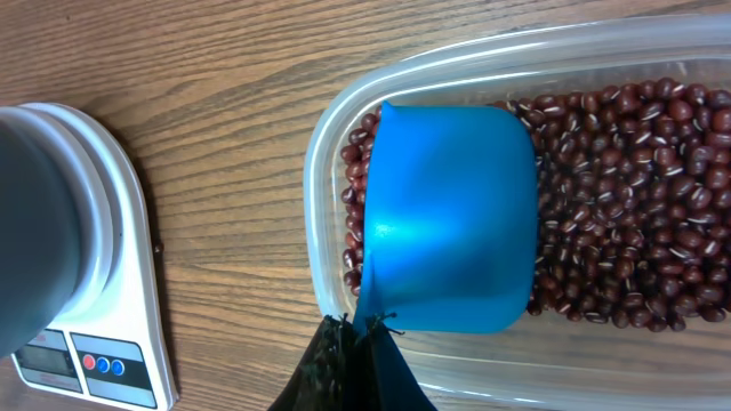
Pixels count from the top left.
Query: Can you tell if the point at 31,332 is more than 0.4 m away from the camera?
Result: no
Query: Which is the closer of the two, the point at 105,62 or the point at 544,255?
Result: point at 544,255
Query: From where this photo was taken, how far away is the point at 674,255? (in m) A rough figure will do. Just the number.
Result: 0.13
